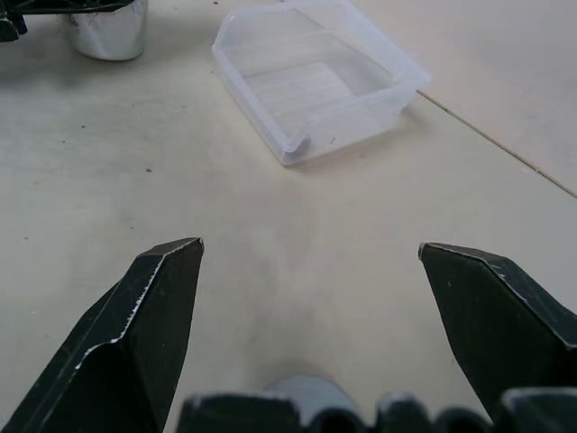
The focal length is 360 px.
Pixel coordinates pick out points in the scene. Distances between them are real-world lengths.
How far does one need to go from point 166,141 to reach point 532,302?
0.668ft

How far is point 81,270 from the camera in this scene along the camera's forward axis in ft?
0.55

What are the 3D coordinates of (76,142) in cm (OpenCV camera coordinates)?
(-12.1, -4.3, 20.5)

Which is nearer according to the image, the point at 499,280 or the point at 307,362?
the point at 499,280

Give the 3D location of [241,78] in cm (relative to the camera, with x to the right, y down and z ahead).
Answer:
(-2.8, -9.0, 23.3)

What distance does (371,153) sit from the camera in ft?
0.81

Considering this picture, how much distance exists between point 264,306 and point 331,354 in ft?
0.12

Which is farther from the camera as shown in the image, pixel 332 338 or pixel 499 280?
pixel 332 338

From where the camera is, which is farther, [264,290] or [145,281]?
[264,290]

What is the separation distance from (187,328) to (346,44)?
274 millimetres

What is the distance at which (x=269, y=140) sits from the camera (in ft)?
0.74

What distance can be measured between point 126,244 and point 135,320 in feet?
0.42

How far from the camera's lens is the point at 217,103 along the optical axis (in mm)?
245

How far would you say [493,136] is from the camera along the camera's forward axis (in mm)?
281

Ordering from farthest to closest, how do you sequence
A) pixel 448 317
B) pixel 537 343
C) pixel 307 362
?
pixel 307 362 → pixel 448 317 → pixel 537 343

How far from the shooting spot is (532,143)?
11.24 inches

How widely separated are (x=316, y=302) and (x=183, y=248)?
0.10m

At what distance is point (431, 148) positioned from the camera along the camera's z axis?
0.857ft

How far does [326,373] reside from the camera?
15.9 centimetres

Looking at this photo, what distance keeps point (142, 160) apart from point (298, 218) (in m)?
0.10

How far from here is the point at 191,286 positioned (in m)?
0.09

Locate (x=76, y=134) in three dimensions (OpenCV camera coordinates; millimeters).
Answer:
(-123, -48, 208)

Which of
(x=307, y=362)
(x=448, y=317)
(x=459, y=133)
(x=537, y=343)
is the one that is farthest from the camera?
(x=459, y=133)
